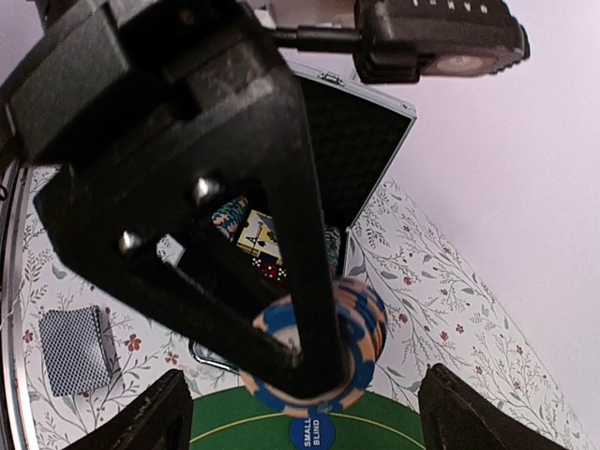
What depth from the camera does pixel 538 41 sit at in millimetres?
360

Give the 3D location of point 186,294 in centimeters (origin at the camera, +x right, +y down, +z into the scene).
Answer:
(-2.8, 1.7, 7.2)

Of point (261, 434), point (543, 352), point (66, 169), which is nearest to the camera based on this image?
point (66, 169)

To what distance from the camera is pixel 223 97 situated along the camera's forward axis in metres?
0.052

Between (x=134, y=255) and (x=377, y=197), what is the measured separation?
590mm

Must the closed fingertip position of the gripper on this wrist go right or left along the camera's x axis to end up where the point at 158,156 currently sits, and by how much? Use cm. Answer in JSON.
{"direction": "left", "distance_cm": 2.7}

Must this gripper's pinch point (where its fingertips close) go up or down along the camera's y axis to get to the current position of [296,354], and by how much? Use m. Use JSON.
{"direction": "up", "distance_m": 0.017}

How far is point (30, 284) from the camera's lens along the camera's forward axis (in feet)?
0.934

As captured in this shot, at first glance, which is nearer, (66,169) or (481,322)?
(66,169)

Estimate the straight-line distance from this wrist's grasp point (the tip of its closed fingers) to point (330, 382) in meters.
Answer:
0.018

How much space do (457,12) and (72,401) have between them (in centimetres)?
38.7

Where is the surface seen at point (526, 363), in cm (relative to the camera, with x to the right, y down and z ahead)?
(39.1, 24.3, 42.3)

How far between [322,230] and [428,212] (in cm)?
62.2

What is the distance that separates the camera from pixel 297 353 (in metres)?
0.080

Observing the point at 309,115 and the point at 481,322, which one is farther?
the point at 481,322

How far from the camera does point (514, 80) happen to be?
418 millimetres

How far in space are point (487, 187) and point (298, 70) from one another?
1.319 feet

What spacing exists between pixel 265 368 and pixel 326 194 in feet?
1.233

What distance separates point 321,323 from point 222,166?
0.139 ft

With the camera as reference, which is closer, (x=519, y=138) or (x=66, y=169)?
(x=66, y=169)

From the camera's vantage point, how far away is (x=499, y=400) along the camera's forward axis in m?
0.360

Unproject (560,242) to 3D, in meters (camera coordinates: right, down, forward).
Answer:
(0.421, 0.031, 0.401)

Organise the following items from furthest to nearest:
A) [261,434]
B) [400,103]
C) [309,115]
[309,115] > [400,103] > [261,434]

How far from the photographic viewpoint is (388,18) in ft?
0.216

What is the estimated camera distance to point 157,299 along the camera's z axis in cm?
6.7

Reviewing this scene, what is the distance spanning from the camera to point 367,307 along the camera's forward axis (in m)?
0.096

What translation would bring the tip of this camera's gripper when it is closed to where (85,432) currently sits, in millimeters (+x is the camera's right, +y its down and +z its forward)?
(-207, 147, 117)
